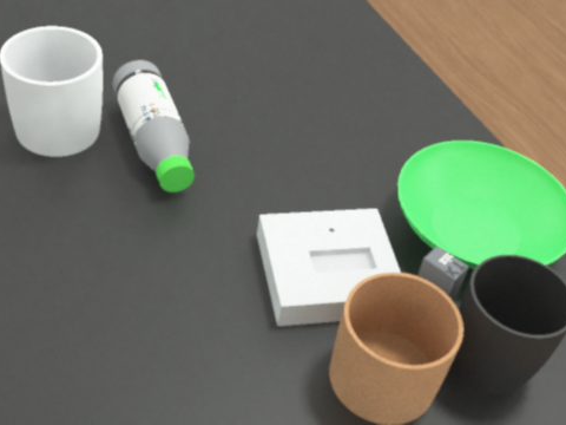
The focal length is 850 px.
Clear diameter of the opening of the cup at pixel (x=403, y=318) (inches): 3.0
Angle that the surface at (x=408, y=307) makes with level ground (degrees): 89
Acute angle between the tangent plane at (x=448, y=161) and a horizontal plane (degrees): 47
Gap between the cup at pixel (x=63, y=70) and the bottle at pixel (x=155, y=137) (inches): 0.7
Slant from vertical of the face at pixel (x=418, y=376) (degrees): 0
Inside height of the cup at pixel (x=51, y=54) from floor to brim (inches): 3.2
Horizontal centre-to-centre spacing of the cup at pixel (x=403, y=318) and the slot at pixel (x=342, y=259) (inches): 3.8
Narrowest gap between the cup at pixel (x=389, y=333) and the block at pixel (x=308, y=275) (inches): 0.5
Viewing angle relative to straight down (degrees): 45
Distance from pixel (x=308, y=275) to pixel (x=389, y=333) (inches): 3.0
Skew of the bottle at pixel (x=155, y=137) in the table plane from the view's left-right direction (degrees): 69
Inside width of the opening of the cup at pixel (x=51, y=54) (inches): 3.1
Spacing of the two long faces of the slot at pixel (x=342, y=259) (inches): 0.9
